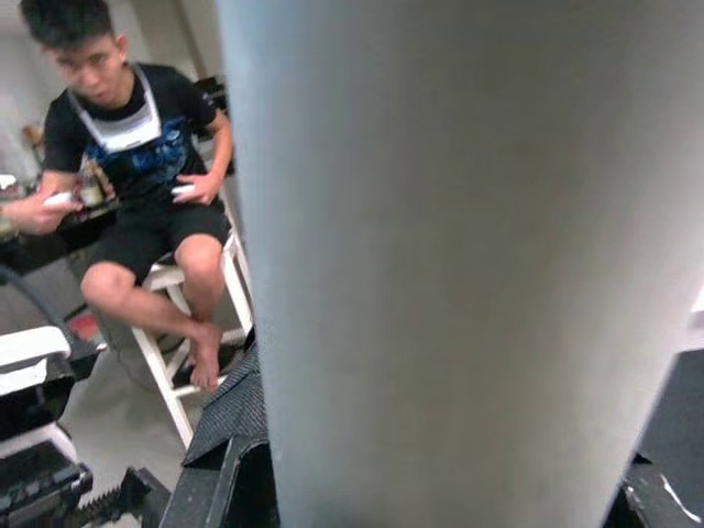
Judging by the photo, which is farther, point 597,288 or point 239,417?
point 239,417

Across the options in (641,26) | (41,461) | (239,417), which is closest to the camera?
(641,26)

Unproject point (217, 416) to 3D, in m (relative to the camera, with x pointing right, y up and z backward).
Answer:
(-0.022, -0.026, -0.073)

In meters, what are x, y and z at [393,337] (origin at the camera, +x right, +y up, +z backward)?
(0.004, -0.008, -0.046)

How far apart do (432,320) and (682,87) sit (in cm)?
2.9

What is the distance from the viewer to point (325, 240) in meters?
0.04

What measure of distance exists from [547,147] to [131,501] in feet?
0.79

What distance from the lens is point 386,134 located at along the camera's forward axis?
38 millimetres

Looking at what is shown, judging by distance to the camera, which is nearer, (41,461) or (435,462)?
(435,462)

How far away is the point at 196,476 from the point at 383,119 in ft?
0.18

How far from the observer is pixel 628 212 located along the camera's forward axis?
39 millimetres

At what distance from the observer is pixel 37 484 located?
0.620 ft

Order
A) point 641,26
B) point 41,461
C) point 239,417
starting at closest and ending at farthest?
point 641,26
point 239,417
point 41,461

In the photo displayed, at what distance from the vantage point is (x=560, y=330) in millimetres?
43

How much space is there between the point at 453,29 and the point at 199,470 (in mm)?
65

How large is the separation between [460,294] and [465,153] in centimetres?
1.3

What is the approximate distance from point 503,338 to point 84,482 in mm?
225

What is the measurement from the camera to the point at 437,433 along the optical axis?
5.0 cm

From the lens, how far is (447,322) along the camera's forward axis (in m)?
0.04

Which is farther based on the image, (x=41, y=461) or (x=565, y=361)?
(x=41, y=461)

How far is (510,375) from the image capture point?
0.150 feet

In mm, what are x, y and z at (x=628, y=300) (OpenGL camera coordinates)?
(27, -4, -43)

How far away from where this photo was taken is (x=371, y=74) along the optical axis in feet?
0.12
